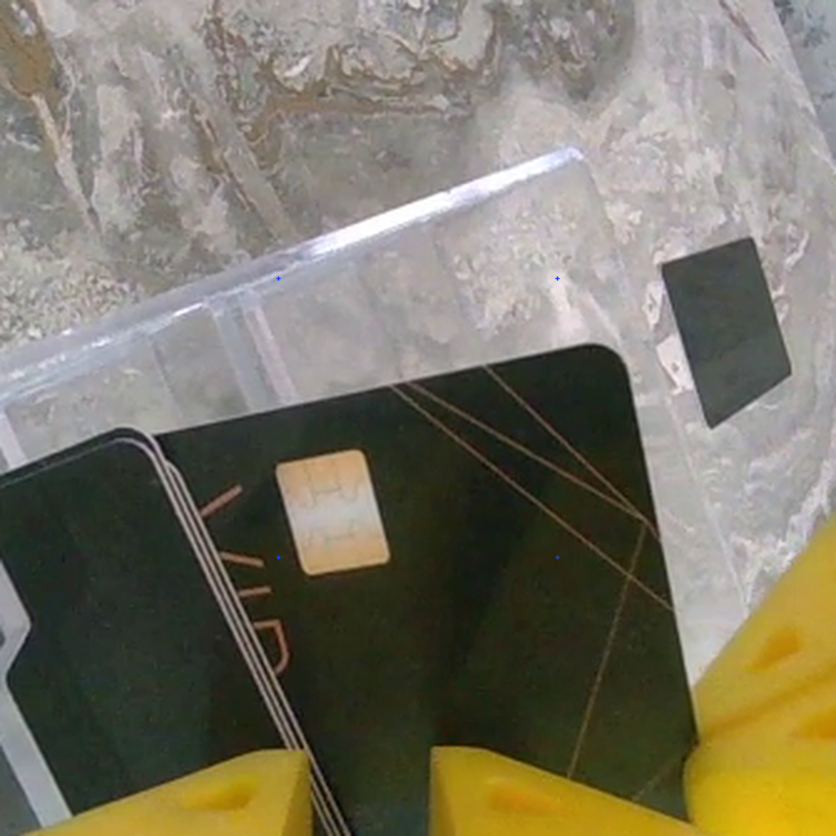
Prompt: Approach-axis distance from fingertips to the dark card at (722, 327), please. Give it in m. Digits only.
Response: 0.244

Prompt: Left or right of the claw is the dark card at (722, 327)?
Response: right

